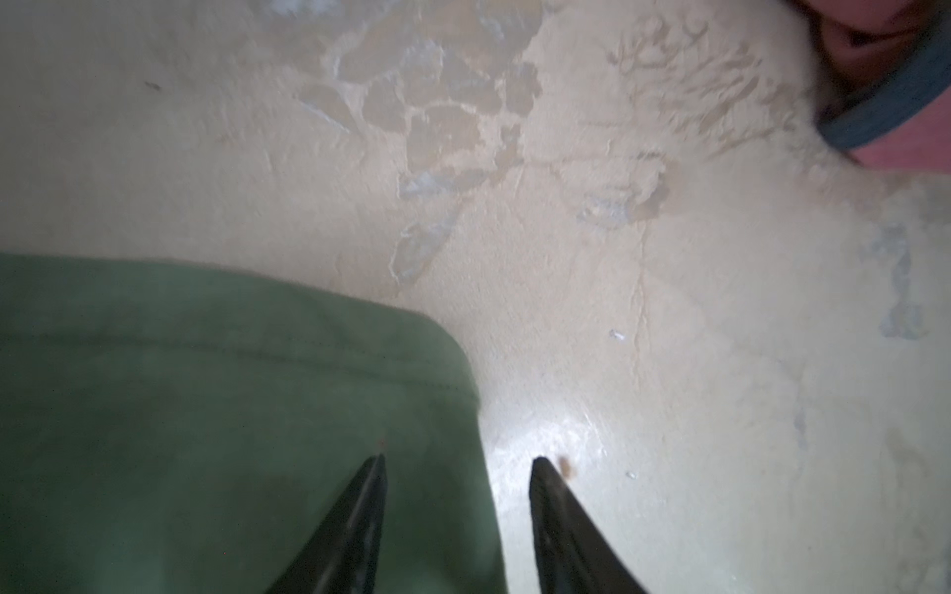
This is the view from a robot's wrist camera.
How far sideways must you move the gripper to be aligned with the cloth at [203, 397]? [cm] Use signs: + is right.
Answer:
-7.6
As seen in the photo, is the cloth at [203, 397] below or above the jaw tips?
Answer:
above
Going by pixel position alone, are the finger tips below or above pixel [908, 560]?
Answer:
above
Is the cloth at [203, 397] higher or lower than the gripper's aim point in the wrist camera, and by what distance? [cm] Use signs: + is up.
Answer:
1.4
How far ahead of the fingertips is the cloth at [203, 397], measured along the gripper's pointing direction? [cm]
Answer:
1.6
